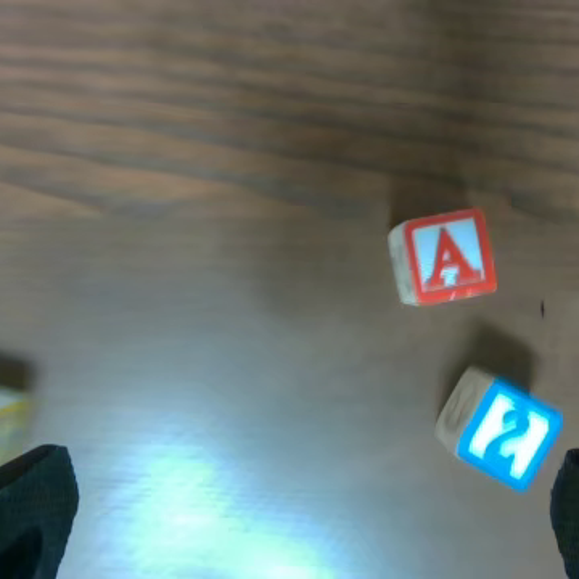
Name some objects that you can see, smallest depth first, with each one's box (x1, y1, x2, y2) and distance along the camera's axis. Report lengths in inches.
wooden letter block: [389, 209, 497, 306]; 7.2 in
wooden letter block: [436, 368, 563, 491]; 7.3 in

